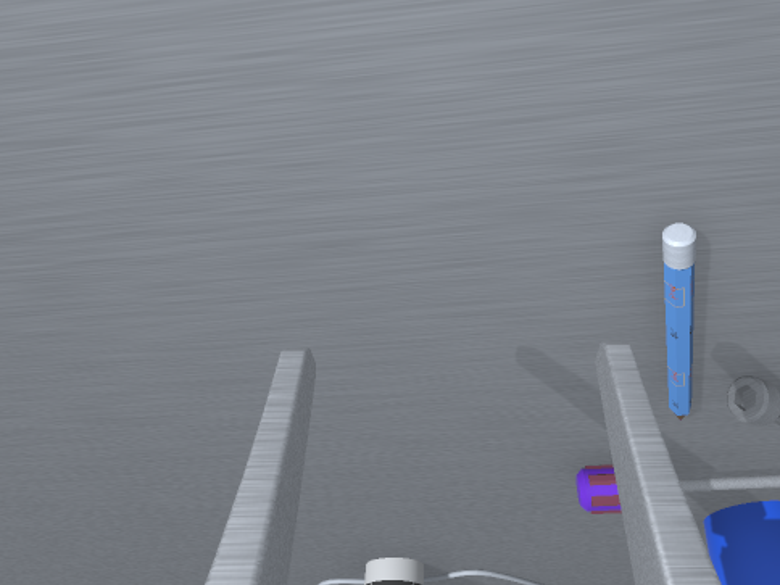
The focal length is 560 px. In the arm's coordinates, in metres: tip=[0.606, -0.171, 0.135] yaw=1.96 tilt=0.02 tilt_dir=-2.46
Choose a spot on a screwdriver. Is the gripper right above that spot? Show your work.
Screwdriver: at (605, 493)
Spot straight below the gripper: (453, 217)
Error right in the image ≈ 0.074 m
Error up in the image ≈ -0.181 m
Image right, in the arm's axes = (cos(yaw), sin(yaw)) = (cos(1.96), sin(1.96)) = (-0.379, 0.925)
Image up, in the arm's axes = (-sin(yaw), cos(yaw)) = (-0.925, -0.379)
Move = error right · image right + error up · image up = 0.074 · (-0.379, 0.925) + (-0.181) · (-0.925, -0.379) = (0.139, 0.137) m
Target = tip + move = (0.606, -0.171) + (0.139, 0.137) = (0.745, -0.034) m
Distance to move = √(0.139² + 0.137²) = 0.195 m
Lined up (within 0.02 m)? 0.195 ≥ 0.02, so no
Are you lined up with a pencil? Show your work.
Pencil: at (679, 313)
Spot straight below the gripper: (453, 217)
Error right in the image ≈ 0.073 m
Error up in the image ≈ -0.038 m
Image right, in the arm's axes = (cos(yaw), sin(yaw)) = (cos(1.96), sin(1.96)) = (-0.379, 0.925)
Image up, in the arm's axes = (-sin(yaw), cos(yaw)) = (-0.925, -0.379)
Move = error right · image right + error up · image up = 0.073 · (-0.379, 0.925) + (-0.038) · (-0.925, -0.379) = (0.007, 0.082) m
Target = tip + move = (0.606, -0.171) + (0.007, 0.082) = (0.613, -0.089) m
Distance to move = √(0.007² + 0.082²) = 0.082 m
Lined up (within 0.02 m)? 0.082 ≥ 0.02, so no
